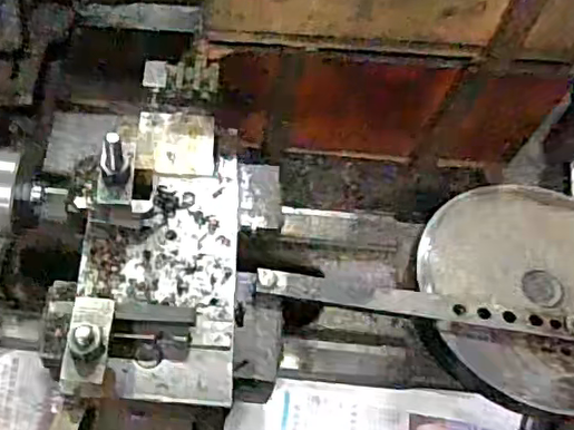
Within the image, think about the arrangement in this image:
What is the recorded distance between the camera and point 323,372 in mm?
530

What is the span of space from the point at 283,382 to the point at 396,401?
96mm

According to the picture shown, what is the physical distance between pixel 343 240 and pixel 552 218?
0.545 feet

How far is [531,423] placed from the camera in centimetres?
64.7

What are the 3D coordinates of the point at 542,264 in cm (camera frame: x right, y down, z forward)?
(19.4, 3.9, 57.8)

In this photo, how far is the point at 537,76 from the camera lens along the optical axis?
2.202 feet

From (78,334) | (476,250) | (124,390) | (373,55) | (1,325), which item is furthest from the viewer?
(373,55)

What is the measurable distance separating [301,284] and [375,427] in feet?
0.547

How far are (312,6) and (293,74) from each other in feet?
0.277

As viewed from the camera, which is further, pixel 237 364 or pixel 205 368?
pixel 237 364

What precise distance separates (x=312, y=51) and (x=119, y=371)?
36.1 centimetres

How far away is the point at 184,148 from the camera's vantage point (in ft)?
1.863

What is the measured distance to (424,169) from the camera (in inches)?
30.06

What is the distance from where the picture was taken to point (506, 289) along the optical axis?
1.847ft

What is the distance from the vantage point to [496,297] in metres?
0.556

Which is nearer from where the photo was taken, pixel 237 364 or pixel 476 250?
pixel 237 364

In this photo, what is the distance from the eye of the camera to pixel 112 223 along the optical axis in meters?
0.463

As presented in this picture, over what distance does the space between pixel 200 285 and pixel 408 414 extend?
0.819 ft

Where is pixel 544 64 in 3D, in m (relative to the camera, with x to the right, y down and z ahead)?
(0.224, -0.138, 0.657)

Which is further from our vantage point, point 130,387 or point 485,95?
point 485,95

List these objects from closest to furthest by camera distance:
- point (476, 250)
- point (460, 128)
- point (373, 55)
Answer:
point (476, 250), point (373, 55), point (460, 128)

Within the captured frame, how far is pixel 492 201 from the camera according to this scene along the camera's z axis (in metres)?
0.602

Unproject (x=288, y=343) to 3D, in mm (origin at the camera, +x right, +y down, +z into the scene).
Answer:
(-3, 102, 530)
